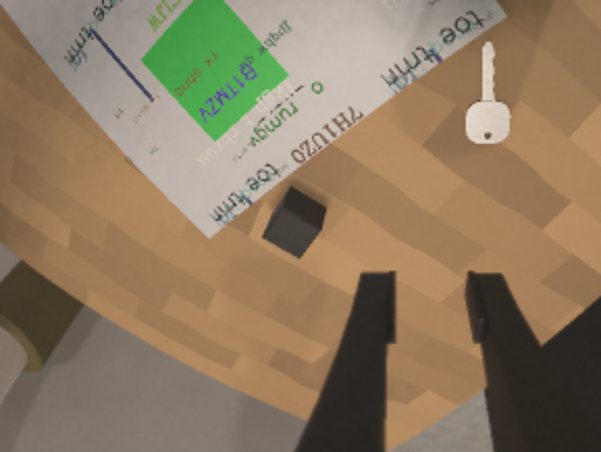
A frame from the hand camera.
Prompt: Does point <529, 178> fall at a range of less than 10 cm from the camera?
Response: no

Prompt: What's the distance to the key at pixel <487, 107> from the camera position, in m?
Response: Around 0.197 m.

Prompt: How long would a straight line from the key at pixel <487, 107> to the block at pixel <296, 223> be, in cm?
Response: I'd say 11.2 cm.

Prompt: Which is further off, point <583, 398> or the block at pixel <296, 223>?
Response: Point <583, 398> is the more distant one.

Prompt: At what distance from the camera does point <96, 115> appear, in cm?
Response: It's roughly 24.5 cm from the lens.

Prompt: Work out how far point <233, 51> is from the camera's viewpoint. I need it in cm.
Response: It's 21.0 cm away.

